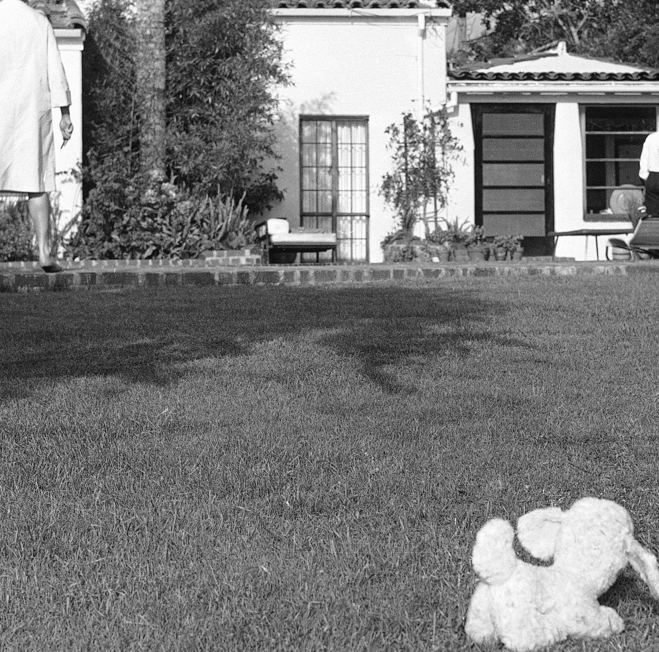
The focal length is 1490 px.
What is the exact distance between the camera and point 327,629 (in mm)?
3171

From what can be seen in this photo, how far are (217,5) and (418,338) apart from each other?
521 inches

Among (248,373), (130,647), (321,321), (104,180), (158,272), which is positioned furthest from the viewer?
(104,180)

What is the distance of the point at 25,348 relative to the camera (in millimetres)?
7354

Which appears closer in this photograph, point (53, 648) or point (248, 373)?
point (53, 648)

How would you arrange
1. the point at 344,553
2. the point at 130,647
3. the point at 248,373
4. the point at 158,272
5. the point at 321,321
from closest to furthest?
the point at 130,647 → the point at 344,553 → the point at 248,373 → the point at 321,321 → the point at 158,272

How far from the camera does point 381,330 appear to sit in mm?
7910

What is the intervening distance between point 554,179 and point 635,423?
1813cm

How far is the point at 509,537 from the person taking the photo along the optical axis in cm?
317

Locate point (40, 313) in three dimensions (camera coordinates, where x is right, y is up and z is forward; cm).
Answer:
(-169, 8, 879)

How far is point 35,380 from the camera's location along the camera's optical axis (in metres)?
6.39

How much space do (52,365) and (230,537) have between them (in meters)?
3.08

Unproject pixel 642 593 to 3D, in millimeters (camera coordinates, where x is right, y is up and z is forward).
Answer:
(710, -607, 3374)

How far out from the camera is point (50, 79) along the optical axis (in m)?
11.3

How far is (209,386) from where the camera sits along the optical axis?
6.25 meters

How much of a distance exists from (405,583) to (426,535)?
43 centimetres

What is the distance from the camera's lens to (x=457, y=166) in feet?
72.8

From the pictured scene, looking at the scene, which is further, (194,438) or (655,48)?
(655,48)

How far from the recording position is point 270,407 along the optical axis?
19.0 feet

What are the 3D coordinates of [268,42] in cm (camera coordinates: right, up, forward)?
(-83, 391, 2035)

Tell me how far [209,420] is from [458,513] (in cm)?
162

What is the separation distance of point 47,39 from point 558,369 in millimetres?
6144
